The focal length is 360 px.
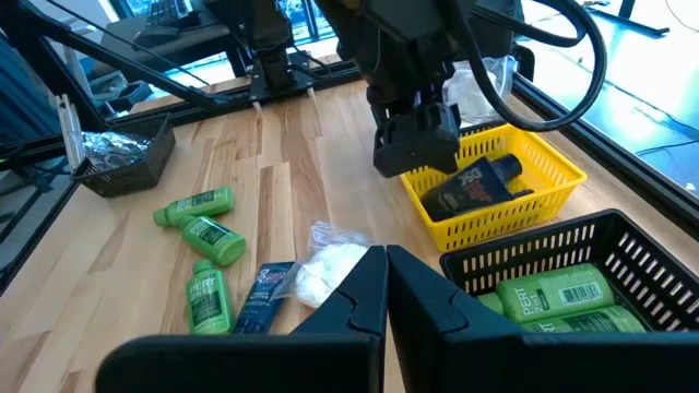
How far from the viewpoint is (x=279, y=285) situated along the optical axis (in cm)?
33.6

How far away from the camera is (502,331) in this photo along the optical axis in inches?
2.22

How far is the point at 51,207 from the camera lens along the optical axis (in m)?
0.53

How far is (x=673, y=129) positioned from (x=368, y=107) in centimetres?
184.3

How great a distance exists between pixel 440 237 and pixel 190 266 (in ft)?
0.91

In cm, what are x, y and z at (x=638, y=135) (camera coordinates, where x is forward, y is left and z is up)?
(168.9, -135.9, 29.0)

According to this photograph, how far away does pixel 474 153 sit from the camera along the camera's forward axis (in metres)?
0.40

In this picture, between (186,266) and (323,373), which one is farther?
(186,266)

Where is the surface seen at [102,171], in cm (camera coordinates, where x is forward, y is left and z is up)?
(50.1, 36.4, 3.4)

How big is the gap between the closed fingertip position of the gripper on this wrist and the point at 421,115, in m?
0.15

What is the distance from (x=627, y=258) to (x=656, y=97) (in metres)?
2.20

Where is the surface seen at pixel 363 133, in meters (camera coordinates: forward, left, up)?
(0.545, -0.010, 0.096)

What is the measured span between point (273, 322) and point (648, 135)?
204.0cm

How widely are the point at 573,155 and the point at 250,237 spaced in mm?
398

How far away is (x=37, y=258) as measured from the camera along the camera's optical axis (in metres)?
0.46

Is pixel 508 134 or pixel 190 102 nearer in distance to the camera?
pixel 508 134

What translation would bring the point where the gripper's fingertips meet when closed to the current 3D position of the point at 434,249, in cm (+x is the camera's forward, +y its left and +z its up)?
(24.6, -6.7, -3.5)

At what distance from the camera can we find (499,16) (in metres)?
0.23

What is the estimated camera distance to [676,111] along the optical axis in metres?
1.77

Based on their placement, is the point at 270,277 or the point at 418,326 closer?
the point at 418,326

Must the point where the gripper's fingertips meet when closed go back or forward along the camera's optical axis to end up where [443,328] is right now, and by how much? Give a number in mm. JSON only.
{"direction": "back", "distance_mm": 50}

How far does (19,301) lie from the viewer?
15.89 inches

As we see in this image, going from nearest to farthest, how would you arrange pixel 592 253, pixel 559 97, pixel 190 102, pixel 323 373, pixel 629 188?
pixel 323 373
pixel 592 253
pixel 629 188
pixel 190 102
pixel 559 97

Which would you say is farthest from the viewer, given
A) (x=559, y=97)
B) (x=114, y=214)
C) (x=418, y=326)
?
(x=559, y=97)

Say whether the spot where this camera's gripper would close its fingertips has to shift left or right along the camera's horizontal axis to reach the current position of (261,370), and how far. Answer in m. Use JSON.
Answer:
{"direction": "left", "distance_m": 0.020}

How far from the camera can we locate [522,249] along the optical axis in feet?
0.94

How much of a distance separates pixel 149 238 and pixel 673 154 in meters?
2.02
